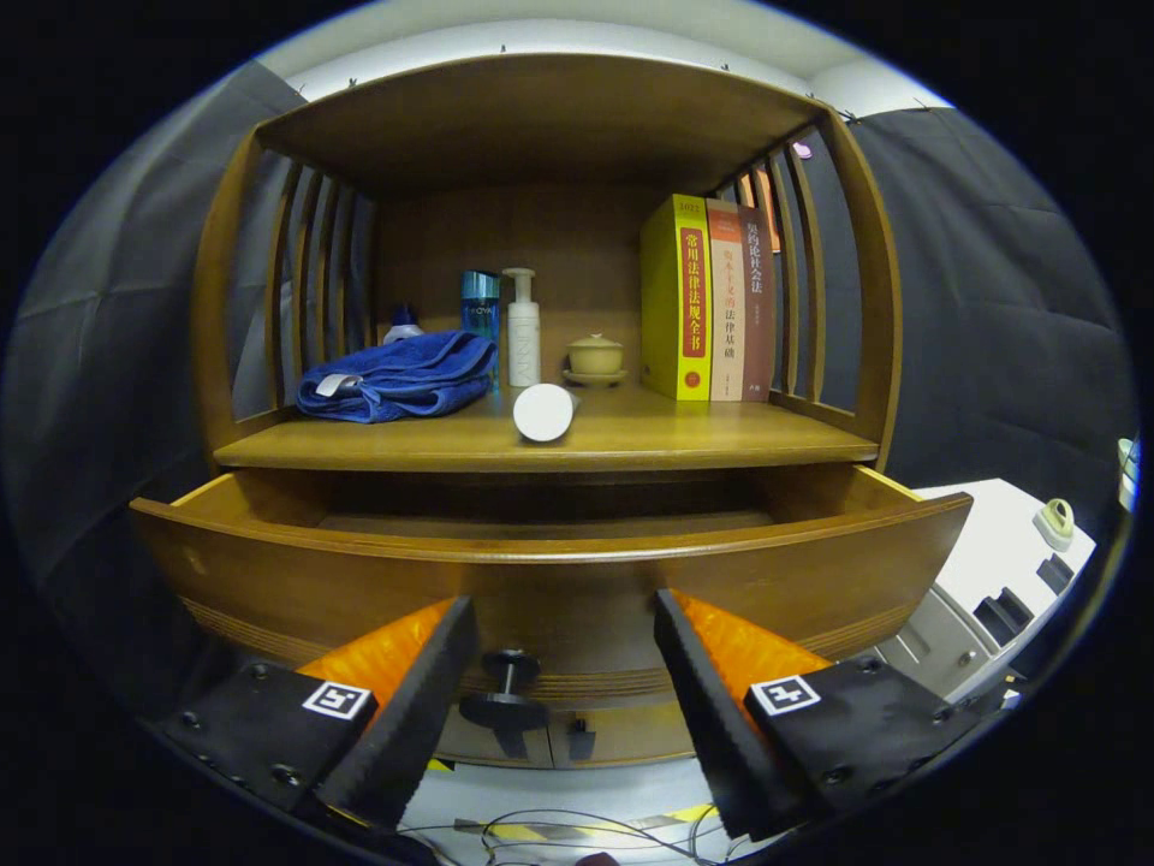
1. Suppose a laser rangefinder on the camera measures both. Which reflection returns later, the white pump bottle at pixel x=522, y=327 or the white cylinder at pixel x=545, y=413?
the white pump bottle
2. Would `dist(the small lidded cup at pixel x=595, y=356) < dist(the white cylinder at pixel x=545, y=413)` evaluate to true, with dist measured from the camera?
no
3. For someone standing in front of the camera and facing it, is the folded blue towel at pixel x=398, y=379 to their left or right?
right
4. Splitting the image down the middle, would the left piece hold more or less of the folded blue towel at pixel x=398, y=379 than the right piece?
more
